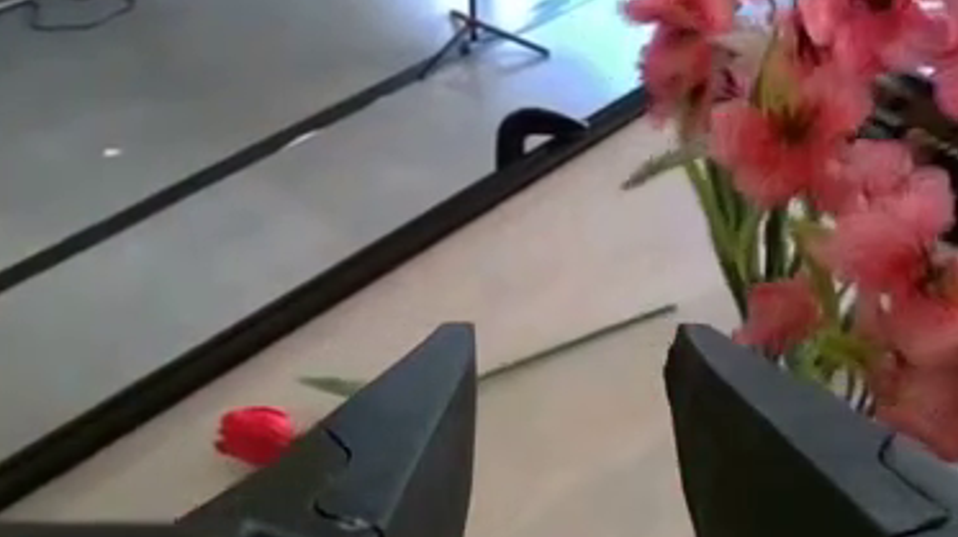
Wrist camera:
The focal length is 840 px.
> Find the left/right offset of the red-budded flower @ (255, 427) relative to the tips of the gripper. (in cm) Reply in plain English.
It comes to 14.3 cm to the left.
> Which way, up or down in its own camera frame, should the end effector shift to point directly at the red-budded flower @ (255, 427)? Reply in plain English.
Down, in the camera frame.
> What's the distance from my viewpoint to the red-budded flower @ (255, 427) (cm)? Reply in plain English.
50.4 cm or so.
